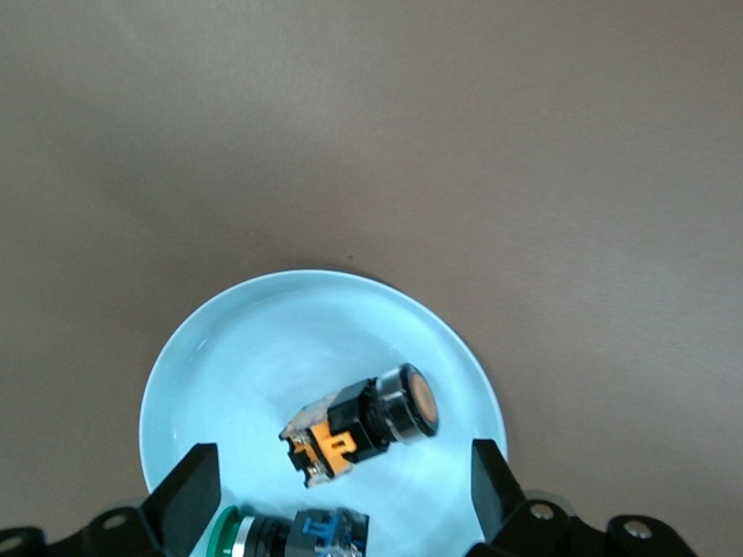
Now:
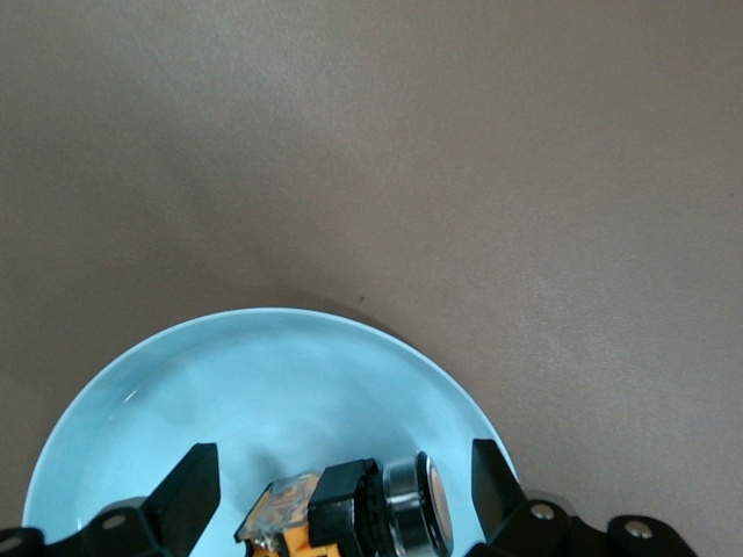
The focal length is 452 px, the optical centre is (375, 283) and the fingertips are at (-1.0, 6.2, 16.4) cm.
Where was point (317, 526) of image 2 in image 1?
[334, 422]
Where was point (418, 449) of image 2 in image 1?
[405, 362]
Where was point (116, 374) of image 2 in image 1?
[189, 329]
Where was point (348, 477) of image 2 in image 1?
[356, 390]
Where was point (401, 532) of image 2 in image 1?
[395, 422]
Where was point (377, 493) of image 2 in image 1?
[374, 396]
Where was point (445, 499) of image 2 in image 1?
[431, 397]
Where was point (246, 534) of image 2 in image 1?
[287, 433]
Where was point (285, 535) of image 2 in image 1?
[312, 430]
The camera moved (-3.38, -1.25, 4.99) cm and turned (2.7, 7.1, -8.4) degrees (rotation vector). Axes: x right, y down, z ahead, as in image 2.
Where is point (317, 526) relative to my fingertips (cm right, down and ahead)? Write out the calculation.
In image 1: (334, 422)
Lens distortion: small
Without the rotation = (334, 422) rotated by (-2.7, -7.1, 8.4) degrees = (253, 437)
Disparity in y = 437 - 526 = -89 px
Pixels from centre = 437 - 283 = 154 px
Depth = (focal length × move down - pixels from centre × move ahead) / disparity = (452 × (-1.25) - 154 × 4.99) / (-89) = (-565 - 768.46) / (-89) = -1333.46 / (-89) = 15.0 cm
Right of the camera = (x - centre x) × depth / focal length = (317 - 375) × 15.0 / 452 = -1.9 cm
Down from the camera = (y - centre y) × depth / focal length = (526 - 283) × 15.0 / 452 = 8.1 cm
Offset = (right, down, depth) - fingertips = (-1.9, 8.1, 15.0) - (-1.0, 6.2, 16.4) = (-0.9, 1.9, -1.4) cm
Would the fingertips close on that exact spot? maybe
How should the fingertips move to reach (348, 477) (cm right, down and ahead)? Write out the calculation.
In image 1: (356, 390)
Lens distortion: small
Without the rotation = (356, 390) rotated by (-2.7, -7.1, 8.4) degrees = (281, 406)
Disparity in y = 406 - 477 = -71 px
Pixels from centre = 406 - 283 = 123 px
Depth = (focal length × move down - pixels from centre × move ahead) / disparity = (452 × (-1.25) - 123 × 4.99) / (-71) = (-565 - 613.77) / (-71) = -1178.77 / (-71) = 16.6 cm
Right of the camera = (x - centre x) × depth / focal length = (348 - 375) × 16.6 / 452 = -1.0 cm
Down from the camera = (y - centre y) × depth / focal length = (477 - 283) × 16.6 / 452 = 7.1 cm
Offset = (right, down, depth) - fingertips = (-1.0, 7.1, 16.6) - (-1.0, 6.2, 16.4) = (0.0, 0.9, 0.2) cm
Would the fingertips close on that exact spot? yes
